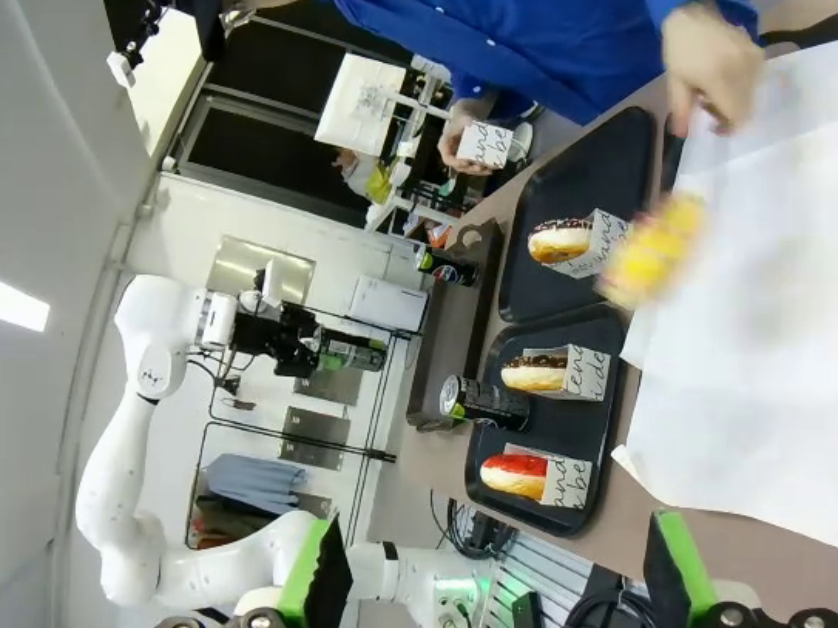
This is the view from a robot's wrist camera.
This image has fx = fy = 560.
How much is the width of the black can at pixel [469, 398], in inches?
I'd say 1.9 in.
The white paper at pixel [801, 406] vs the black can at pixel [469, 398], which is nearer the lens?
The white paper sits closer.
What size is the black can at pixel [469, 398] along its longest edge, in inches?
around 4.7 in
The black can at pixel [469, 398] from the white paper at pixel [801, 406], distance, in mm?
413 mm or so.
